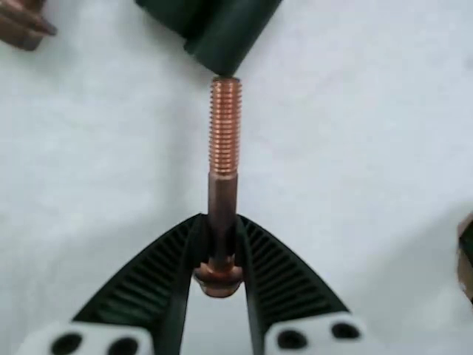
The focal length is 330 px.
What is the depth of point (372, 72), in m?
0.135
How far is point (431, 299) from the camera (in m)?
0.198
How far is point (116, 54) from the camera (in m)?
0.113
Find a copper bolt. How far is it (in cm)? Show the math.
Position in the image: (219, 276)
Edge pixels: (218, 78), (218, 296)
Size in pixels = 296 - 78 = 218 px
Real size ≈ 8.0 cm
Distance = focal length * real size / size in pixels = 330 * 8.0 / 218 = 12.1 cm
